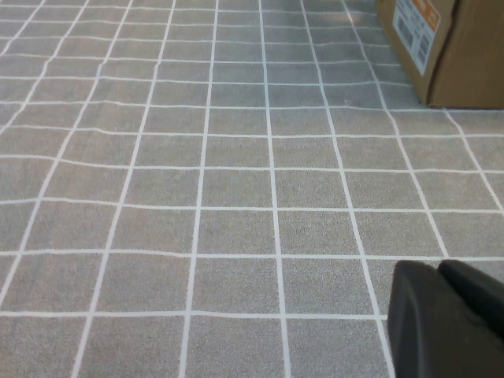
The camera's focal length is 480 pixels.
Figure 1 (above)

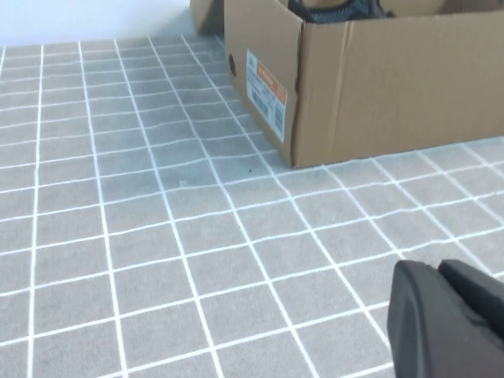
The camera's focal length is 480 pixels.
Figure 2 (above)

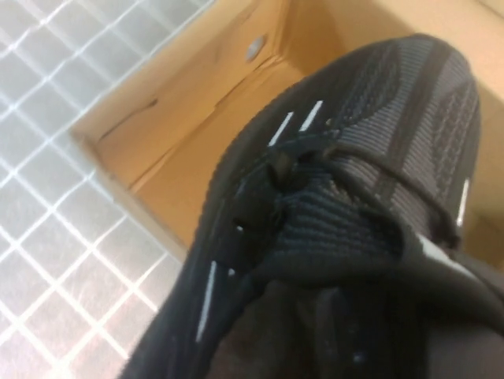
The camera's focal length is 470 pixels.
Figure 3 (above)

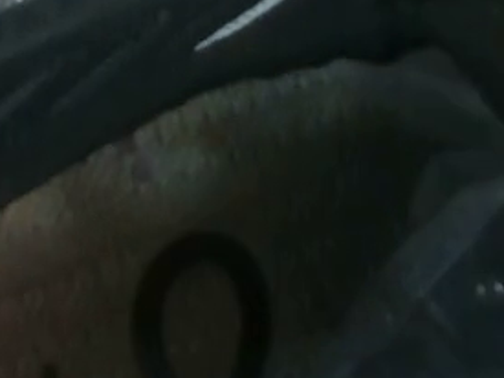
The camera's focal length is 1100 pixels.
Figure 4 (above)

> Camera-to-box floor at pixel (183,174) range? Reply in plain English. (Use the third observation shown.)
By my estimate, the box floor at pixel (183,174) is 41.6 cm from the camera.
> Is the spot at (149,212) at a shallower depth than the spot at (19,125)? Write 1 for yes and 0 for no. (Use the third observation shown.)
1
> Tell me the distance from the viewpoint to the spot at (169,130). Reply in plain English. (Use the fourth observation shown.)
The camera is separated from the spot at (169,130) by 18.9 cm.
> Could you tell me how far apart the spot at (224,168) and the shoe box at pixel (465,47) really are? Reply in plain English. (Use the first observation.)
distance from the spot at (224,168) to the shoe box at pixel (465,47) is roughly 20.0 cm
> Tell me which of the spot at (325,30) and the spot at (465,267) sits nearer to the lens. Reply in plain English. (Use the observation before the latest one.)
Depth-wise, of the spot at (325,30) and the spot at (465,267), the nearer is the spot at (465,267).
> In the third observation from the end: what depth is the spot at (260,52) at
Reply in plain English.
The camera is separated from the spot at (260,52) by 43.5 cm.
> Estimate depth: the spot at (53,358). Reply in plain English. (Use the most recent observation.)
The spot at (53,358) sits 19.3 cm from the camera.
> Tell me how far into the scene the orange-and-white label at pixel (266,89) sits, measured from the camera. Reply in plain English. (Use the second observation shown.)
The orange-and-white label at pixel (266,89) lies at roughly 43.8 cm from the camera.
